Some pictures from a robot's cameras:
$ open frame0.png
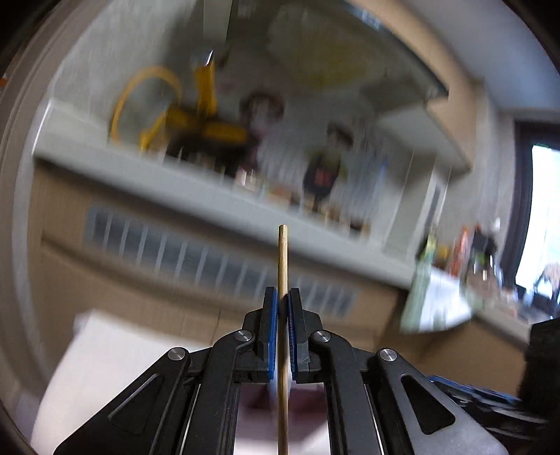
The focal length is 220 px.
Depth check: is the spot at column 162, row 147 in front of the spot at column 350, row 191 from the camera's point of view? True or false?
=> true
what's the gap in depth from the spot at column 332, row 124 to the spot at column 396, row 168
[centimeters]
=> about 16.2 cm
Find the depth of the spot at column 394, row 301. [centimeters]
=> about 52.2 cm
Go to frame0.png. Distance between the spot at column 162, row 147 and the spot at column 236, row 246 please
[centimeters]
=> about 46.7 cm
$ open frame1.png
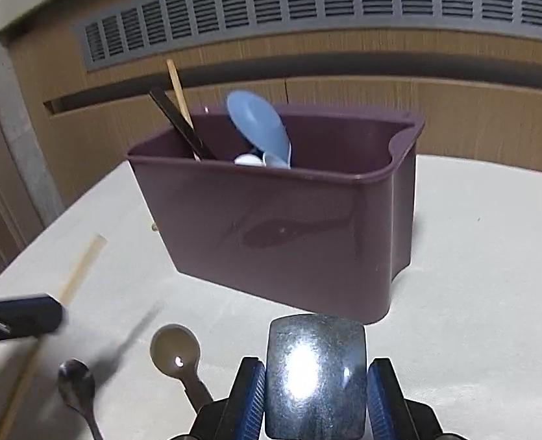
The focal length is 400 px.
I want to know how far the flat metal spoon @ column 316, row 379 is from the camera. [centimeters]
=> about 11.4 cm
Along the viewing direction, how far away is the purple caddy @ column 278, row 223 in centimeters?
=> about 22.1 cm
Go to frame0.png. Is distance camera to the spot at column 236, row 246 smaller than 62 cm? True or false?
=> true
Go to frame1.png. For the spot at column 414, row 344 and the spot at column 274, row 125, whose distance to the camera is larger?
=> the spot at column 274, row 125
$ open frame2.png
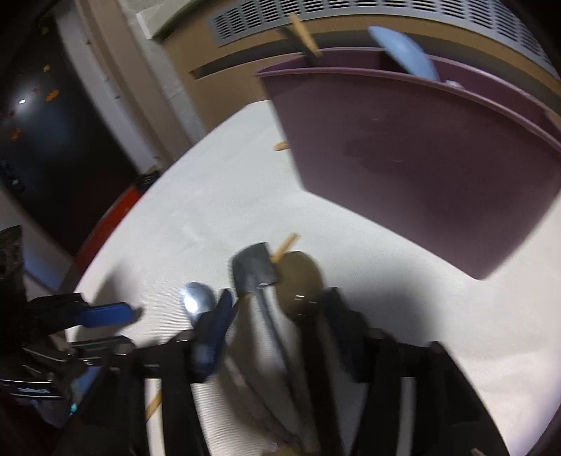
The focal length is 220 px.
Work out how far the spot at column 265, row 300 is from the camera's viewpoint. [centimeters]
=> about 13.4 cm
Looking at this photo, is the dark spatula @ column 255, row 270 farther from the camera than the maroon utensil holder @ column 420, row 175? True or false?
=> true
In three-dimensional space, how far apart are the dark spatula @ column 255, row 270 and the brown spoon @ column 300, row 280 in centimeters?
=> about 3.3 cm
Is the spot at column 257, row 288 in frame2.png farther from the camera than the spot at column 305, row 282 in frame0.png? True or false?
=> false
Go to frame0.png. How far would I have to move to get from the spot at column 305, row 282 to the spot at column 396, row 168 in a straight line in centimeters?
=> about 105.1 cm
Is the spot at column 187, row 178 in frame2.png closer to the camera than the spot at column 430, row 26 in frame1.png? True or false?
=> true
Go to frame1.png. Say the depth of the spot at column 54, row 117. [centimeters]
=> about 60.2 cm
